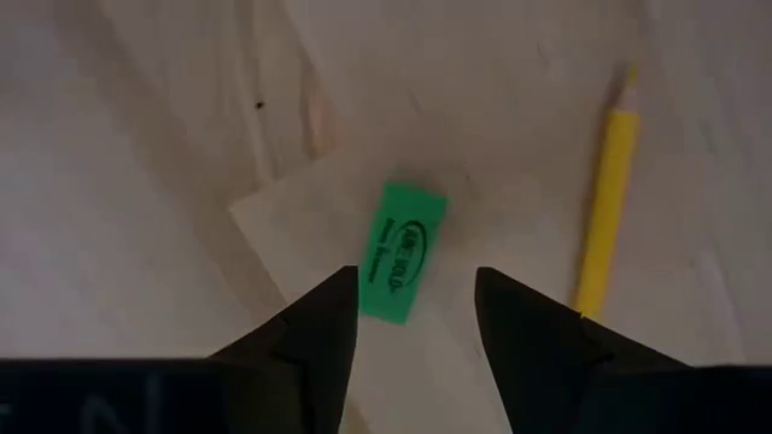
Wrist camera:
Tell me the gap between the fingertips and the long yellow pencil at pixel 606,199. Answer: about 0.065 m
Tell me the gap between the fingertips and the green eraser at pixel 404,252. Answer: about 0.018 m
